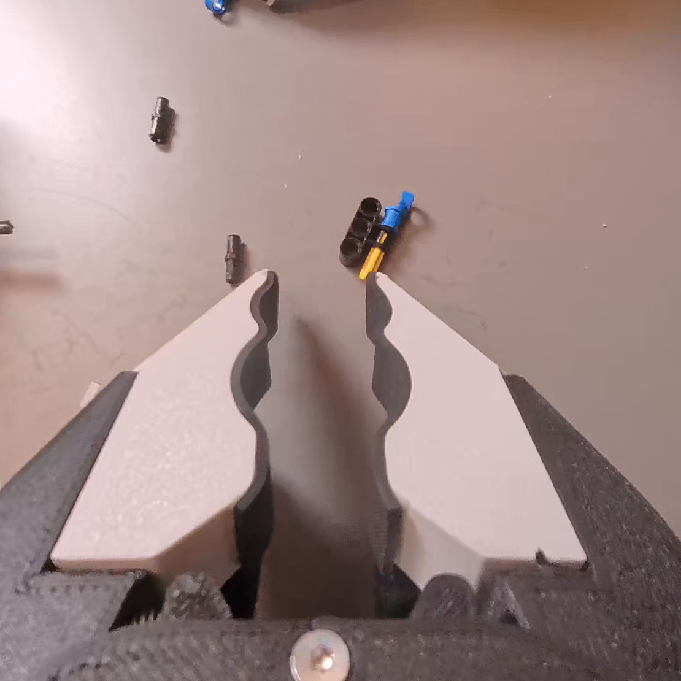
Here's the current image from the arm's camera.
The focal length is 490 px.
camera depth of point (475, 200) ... 0.174 m
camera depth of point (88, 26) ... 0.183 m
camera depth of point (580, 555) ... 0.066 m
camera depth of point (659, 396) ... 0.161 m
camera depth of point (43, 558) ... 0.063 m
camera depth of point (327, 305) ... 0.163 m
